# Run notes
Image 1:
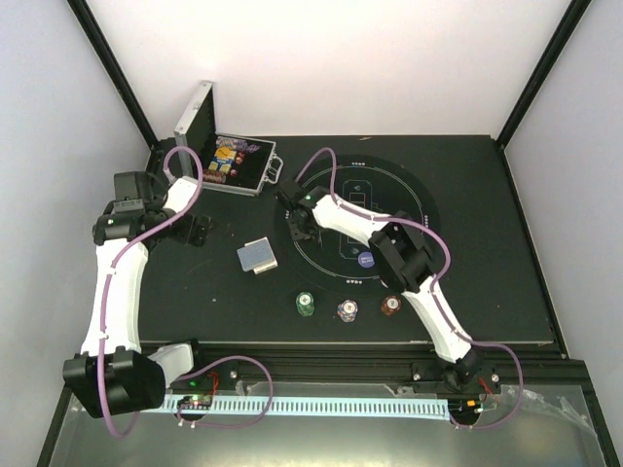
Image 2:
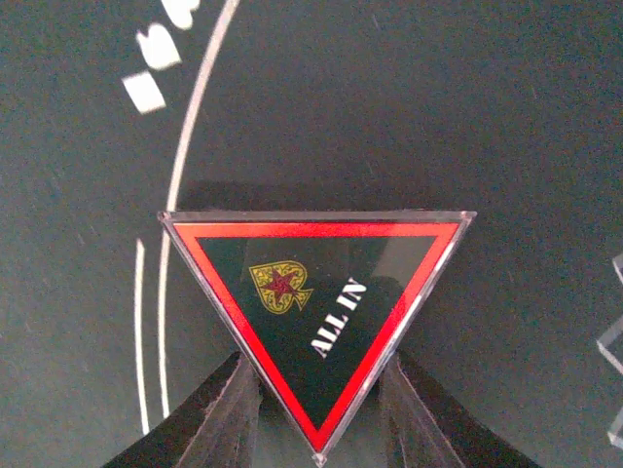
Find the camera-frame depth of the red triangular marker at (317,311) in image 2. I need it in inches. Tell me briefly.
About 3.3 inches from the camera.

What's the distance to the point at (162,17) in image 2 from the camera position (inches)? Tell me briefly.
Approximately 3.4 inches.

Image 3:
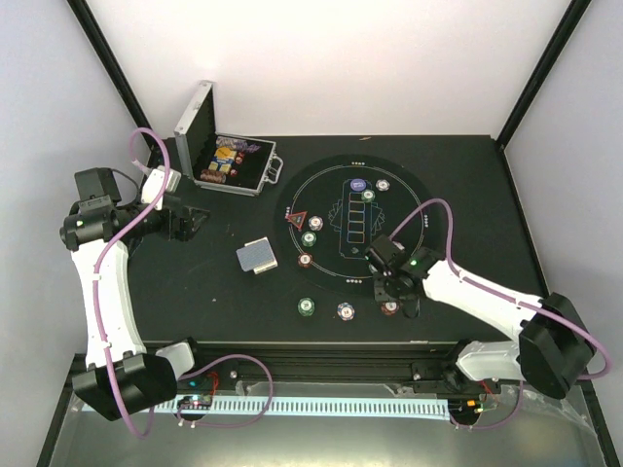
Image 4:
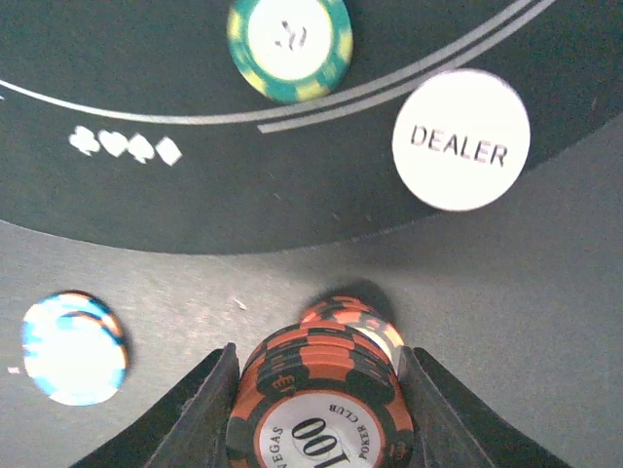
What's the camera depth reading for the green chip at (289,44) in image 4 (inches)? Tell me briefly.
Roughly 4.8 inches from the viewpoint.

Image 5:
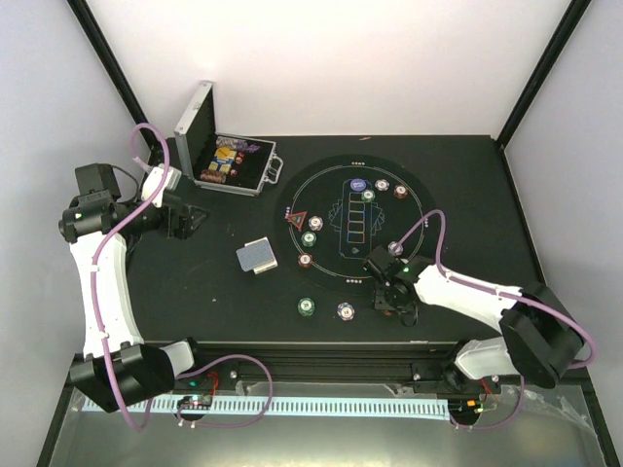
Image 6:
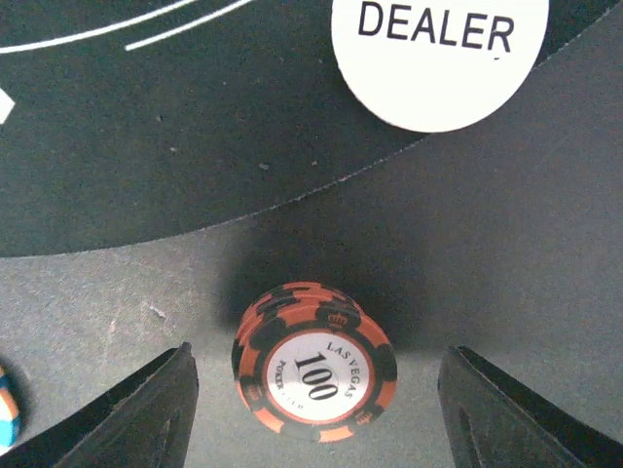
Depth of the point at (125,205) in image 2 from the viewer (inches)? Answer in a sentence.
The camera is 3.6 inches from the point at (125,205) in image 2.

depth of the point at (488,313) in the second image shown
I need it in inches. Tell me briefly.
It's roughly 3.7 inches from the lens.

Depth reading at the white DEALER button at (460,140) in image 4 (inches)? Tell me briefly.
Its depth is about 5.2 inches.

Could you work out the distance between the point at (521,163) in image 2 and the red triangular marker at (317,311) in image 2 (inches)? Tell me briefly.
Close to 2.4 inches.

